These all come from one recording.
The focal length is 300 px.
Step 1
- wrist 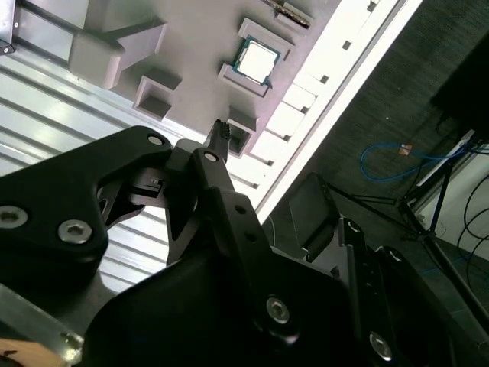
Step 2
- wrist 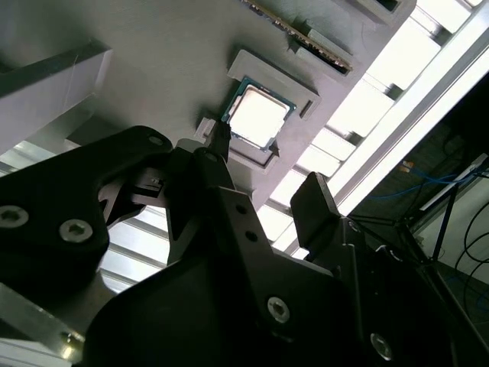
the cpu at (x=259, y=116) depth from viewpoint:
0.191 meters
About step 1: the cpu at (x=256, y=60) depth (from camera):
0.307 meters
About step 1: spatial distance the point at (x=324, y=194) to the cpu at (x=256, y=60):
0.209 meters
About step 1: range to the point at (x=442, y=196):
1.113 meters
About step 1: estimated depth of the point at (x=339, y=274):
0.098 meters
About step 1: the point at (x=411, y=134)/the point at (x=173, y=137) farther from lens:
The point at (x=411, y=134)
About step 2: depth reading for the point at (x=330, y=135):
0.219 meters
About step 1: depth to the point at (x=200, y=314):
0.065 meters
